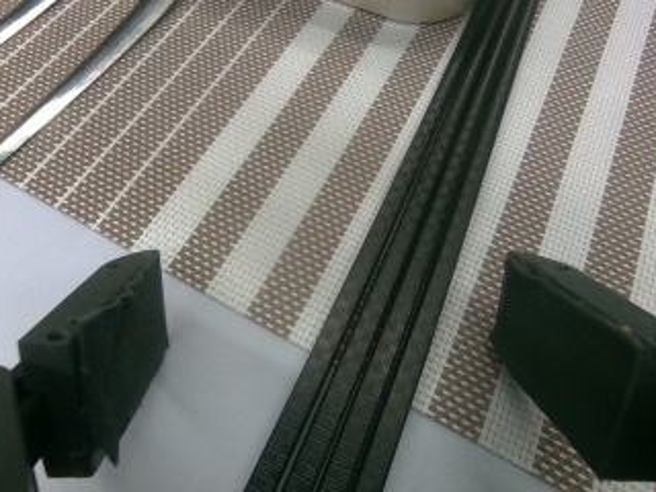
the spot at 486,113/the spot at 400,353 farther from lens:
The spot at 486,113.
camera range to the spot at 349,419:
0.09 meters.
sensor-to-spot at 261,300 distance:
0.11 meters.
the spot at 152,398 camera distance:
0.09 meters.
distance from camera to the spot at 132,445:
0.09 meters.
